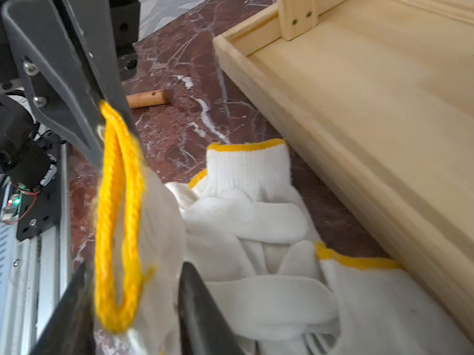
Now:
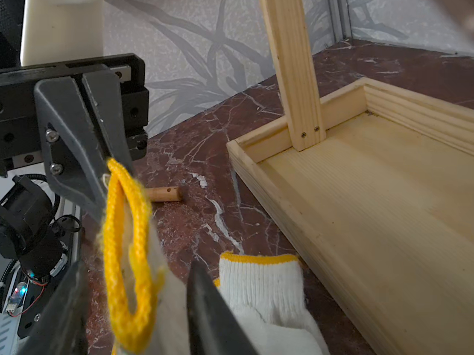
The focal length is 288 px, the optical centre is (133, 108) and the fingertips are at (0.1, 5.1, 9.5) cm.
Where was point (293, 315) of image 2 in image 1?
[279, 192]
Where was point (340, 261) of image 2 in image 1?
[328, 138]
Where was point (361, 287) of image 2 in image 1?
[348, 158]
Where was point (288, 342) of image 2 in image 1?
[274, 216]
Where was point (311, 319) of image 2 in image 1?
[296, 193]
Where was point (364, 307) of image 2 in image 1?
[350, 177]
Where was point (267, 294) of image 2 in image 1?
[254, 176]
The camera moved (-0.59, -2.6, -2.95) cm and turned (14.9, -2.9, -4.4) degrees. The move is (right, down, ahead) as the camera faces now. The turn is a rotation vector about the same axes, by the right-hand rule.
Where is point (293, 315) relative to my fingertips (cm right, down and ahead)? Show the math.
Match in image 1: (279, 192)
Lens distortion: small, but non-square pixels can throw off triangulation
Depth by eye ≈ 24.8 cm
Right of the camera ≈ 13.8 cm
Down from the camera ≈ 16.6 cm
From the fingertips = (right, down, depth) - fingertips = (13.8, 16.6, 24.8) - (0.1, 5.1, 9.5) = (13.7, 11.5, 15.3) cm
Would the fingertips close on that exact spot? no
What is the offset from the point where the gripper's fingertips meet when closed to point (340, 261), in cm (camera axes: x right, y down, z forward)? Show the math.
Match in image 1: (328, 138)
Lens distortion: small, but non-square pixels can throw off triangulation
Depth by eye ≈ 25.2 cm
Right of the camera ≈ 18.1 cm
Down from the camera ≈ 12.5 cm
From the fingertips = (right, down, depth) - fingertips = (18.1, 12.5, 25.2) - (0.1, 5.1, 9.5) = (18.0, 7.4, 15.7) cm
Would the fingertips close on that exact spot? no
